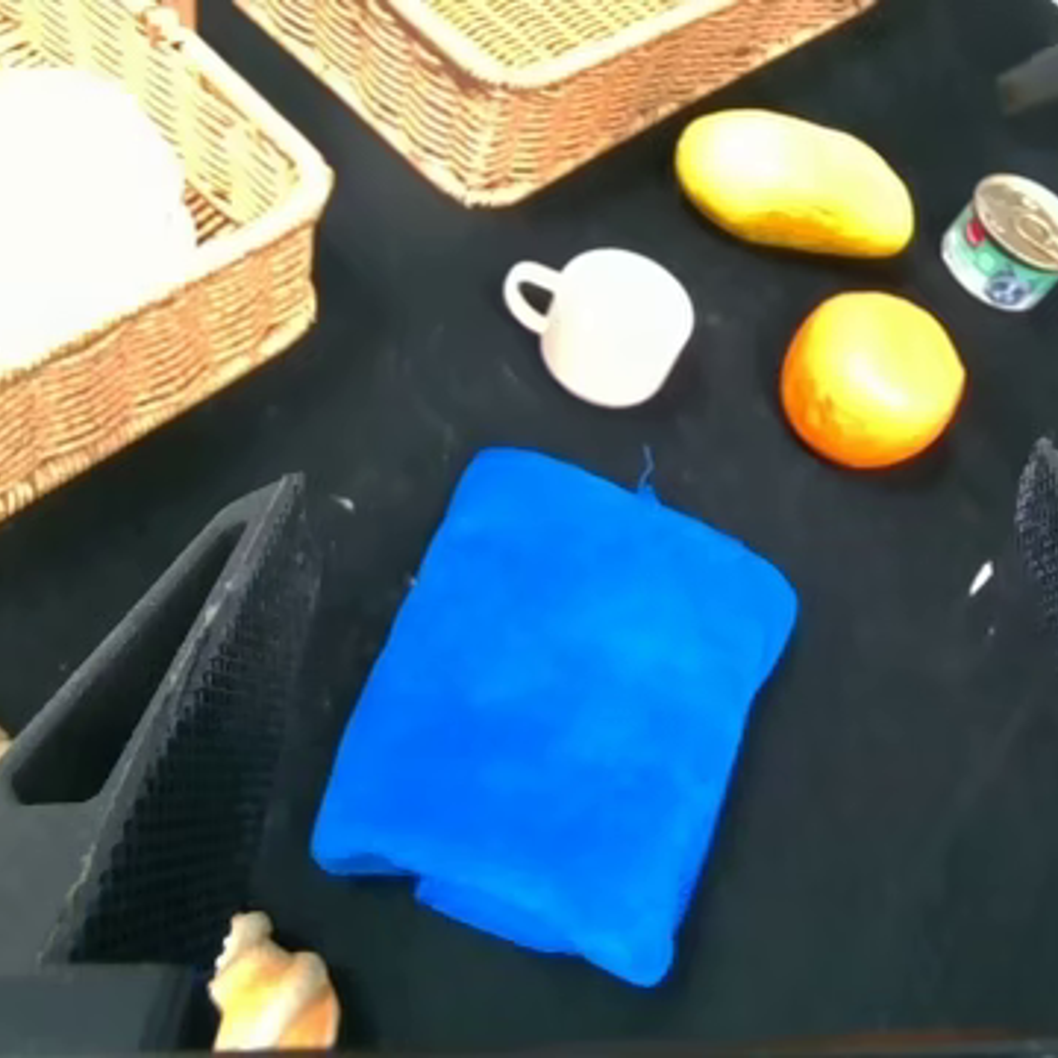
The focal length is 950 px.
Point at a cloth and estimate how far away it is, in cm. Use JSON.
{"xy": [562, 706], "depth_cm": 28.7}
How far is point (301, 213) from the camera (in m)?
0.314
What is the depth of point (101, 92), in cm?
33.8
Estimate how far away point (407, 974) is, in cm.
26.7
